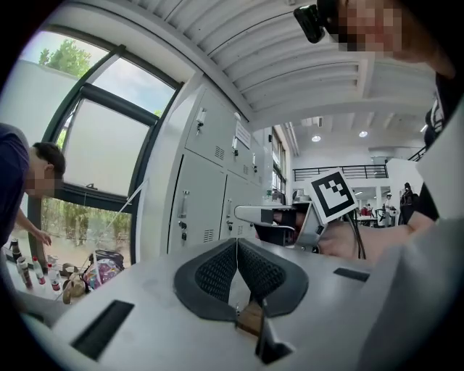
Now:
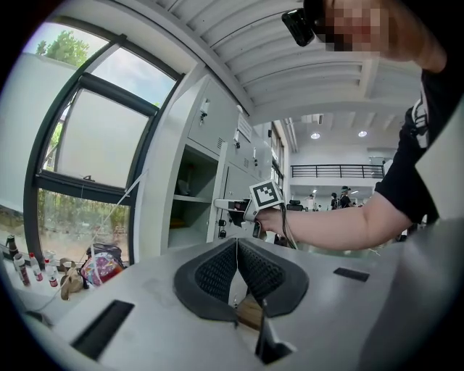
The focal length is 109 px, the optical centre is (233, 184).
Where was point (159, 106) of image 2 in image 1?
[159, 116]
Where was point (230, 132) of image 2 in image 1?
[227, 140]
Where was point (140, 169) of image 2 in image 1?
[141, 177]
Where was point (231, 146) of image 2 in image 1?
[229, 154]
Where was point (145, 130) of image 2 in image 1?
[146, 139]
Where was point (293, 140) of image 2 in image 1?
[294, 143]
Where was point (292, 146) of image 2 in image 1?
[293, 150]
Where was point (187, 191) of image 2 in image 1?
hidden
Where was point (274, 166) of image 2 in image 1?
[276, 170]
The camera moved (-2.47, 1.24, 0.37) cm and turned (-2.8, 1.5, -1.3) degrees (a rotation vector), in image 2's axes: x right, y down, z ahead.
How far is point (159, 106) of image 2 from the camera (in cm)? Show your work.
Match in image 1: (159, 116)
Lens distortion: too large to triangulate
Depth by eye: about 84.9 cm
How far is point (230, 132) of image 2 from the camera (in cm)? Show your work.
Match in image 1: (227, 140)
Lens distortion: small
Corrected for the turn = (227, 140) rotated by (2.8, -1.5, 1.3) degrees = (225, 133)
Shift in x = 225 - 230 = -5 px, too small to triangulate
Depth by eye: about 65.0 cm
